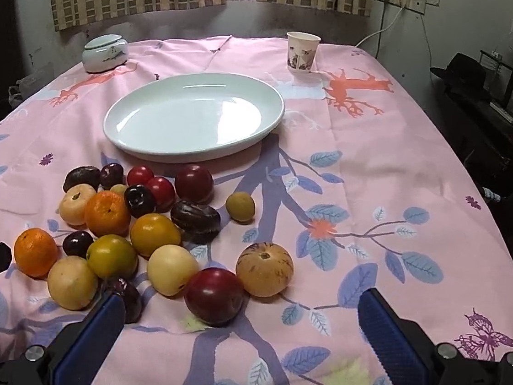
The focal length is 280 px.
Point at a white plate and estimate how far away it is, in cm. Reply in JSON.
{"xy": [189, 118], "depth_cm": 39.2}
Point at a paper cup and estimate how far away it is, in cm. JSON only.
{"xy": [303, 44], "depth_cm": 49.1}
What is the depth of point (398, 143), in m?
0.343
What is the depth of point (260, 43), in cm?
69.5
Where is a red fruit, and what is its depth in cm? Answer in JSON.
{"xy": [214, 294], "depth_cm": 17.9}
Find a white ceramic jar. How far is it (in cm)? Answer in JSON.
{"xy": [104, 52], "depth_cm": 58.4}
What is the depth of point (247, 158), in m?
0.334
